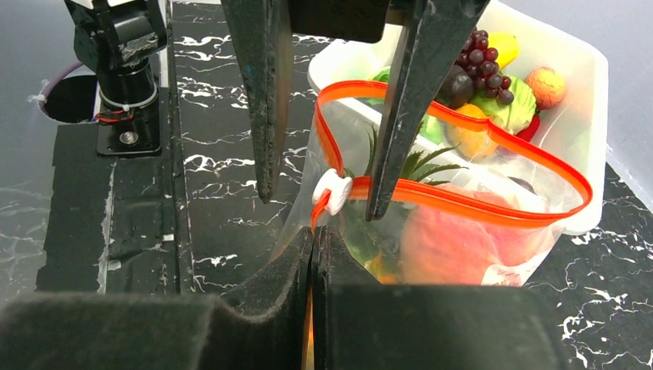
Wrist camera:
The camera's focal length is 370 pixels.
<question>30 centimetres — is the spot at pixel (391, 135) closer than that to the camera? Write 1 for yes and 0 for no.</question>
<answer>1</answer>
<question>30 centimetres — is the spot at pixel (89, 205) closer than that to the camera? Write 1 for yes and 0 for no.</question>
<answer>0</answer>
<question>70 centimetres — is the spot at pixel (95, 270) closer than that to the camera? Write 1 for yes and 0 for no.</question>
<answer>1</answer>
<question>60 centimetres — is the spot at pixel (126, 2) closer than that to the camera? Write 1 for yes and 0 for no.</question>
<answer>1</answer>
<question>19 centimetres — is the spot at pixel (372, 12) closer than that to the camera? Write 1 for yes and 0 for no.</question>
<answer>1</answer>
<question>100 centimetres — is the spot at pixel (644, 263) closer than that to the camera? Write 1 for yes and 0 for no.</question>
<answer>1</answer>
<question>Find the distance between the spot at pixel (396, 89) and the camera. Round it.</question>
<answer>12 centimetres.</answer>
